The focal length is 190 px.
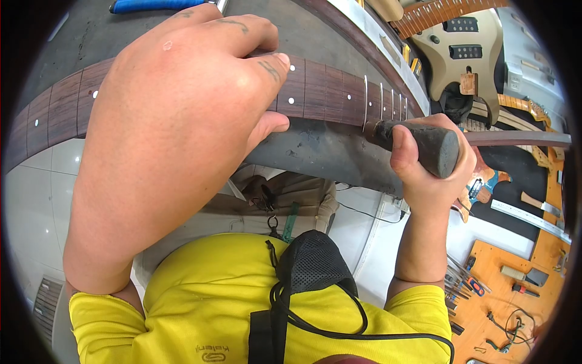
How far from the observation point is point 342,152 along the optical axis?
0.217 m

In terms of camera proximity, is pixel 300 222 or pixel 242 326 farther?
pixel 300 222

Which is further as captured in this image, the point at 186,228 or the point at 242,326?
the point at 186,228

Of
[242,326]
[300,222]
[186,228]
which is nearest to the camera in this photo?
[242,326]

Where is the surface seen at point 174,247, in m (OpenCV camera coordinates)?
(-0.213, 0.102, 0.279)

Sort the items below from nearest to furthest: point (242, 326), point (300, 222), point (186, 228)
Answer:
1. point (242, 326)
2. point (186, 228)
3. point (300, 222)

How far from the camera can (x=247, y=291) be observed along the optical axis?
21.4 cm

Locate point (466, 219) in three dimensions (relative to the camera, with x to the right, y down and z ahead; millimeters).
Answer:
(651, 103, 457)

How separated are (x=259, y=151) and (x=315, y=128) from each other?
0.066 meters

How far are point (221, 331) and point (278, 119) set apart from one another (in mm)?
194

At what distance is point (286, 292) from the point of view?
0.200m

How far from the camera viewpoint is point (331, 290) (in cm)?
25.0

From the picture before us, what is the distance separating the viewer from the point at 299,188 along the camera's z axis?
519mm

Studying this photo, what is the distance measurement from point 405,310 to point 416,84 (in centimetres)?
41.1

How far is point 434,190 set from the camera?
0.438ft

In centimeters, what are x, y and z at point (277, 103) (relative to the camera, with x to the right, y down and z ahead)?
(-1.1, -6.7, 13.1)

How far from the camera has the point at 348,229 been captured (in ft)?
3.146

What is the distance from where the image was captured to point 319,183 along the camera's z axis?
0.538 meters

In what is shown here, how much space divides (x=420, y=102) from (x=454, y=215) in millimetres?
536

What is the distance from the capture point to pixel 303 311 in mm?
193

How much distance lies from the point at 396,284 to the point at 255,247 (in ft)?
0.951

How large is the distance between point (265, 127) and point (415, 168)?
0.122m
